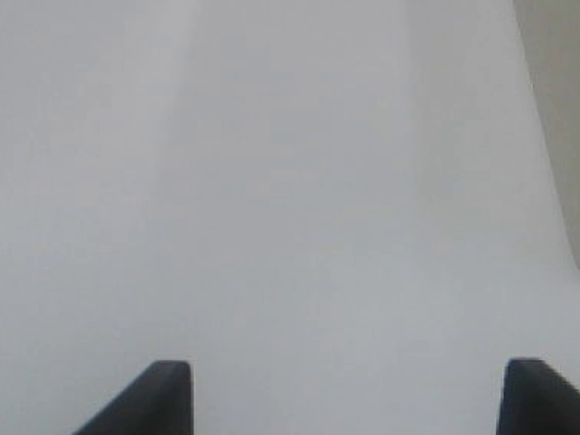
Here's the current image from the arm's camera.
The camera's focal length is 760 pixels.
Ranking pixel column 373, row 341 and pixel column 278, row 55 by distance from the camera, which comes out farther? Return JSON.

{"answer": "pixel column 278, row 55"}

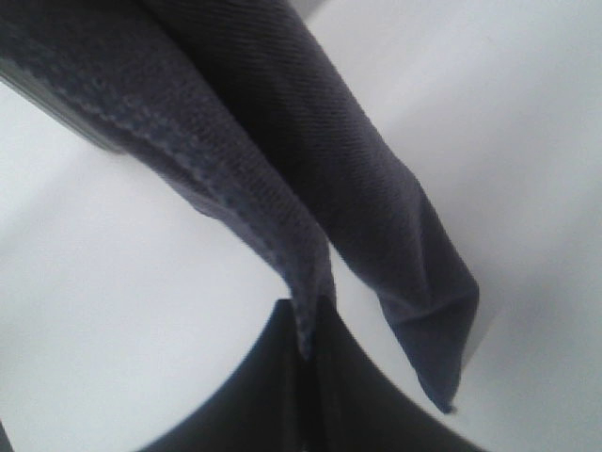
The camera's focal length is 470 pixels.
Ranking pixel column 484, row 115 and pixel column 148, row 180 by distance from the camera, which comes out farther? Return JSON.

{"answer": "pixel column 148, row 180"}

